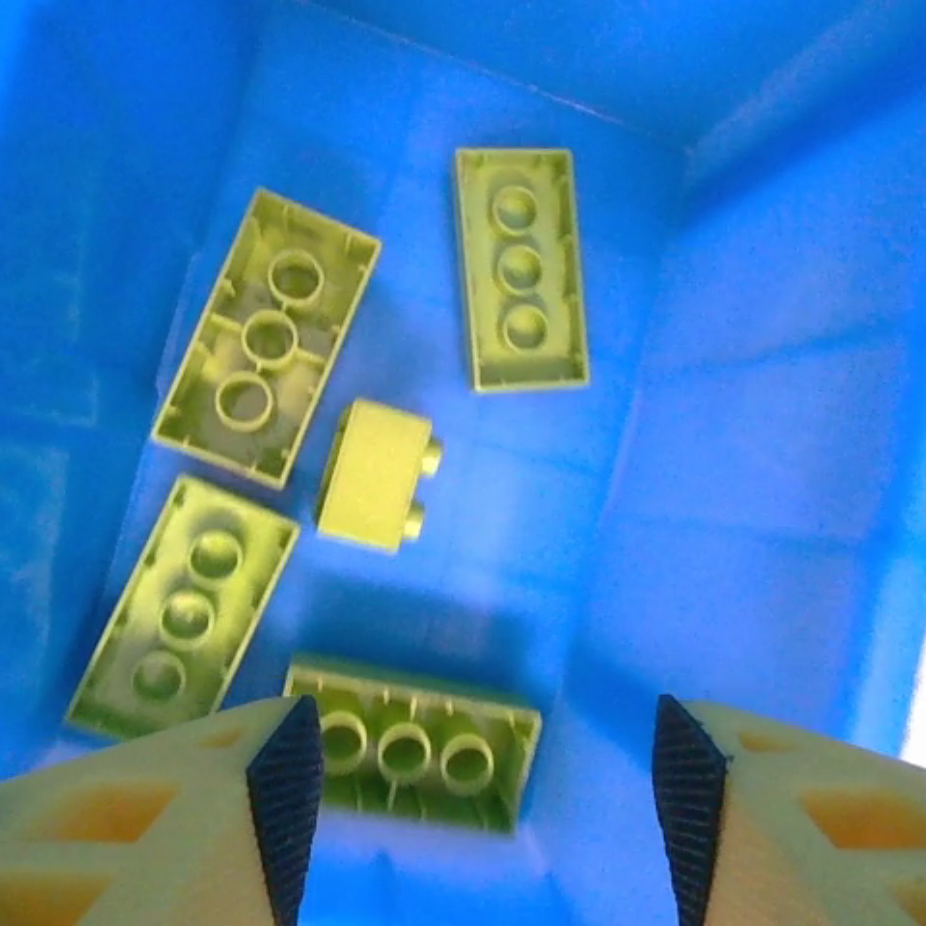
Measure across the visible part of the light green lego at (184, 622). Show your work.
Actual size ≈ 3.2 cm
Opposite edges: (123, 594), (244, 651)
Size in the image = sqrt((244 - 123)^2 + (651 - 594)^2) = 134 px
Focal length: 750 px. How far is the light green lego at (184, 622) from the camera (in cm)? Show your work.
Distance from the camera = focal length * actual size / size in the image = 750 * 3.2 / 134 = 17.9 cm
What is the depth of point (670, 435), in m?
0.193
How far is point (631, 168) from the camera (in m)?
0.218
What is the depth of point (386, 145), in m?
0.205
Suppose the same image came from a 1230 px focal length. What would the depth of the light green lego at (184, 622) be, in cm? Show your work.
Distance from the camera = focal length * actual size / size in the image = 1230 * 3.2 / 134 = 29.4 cm
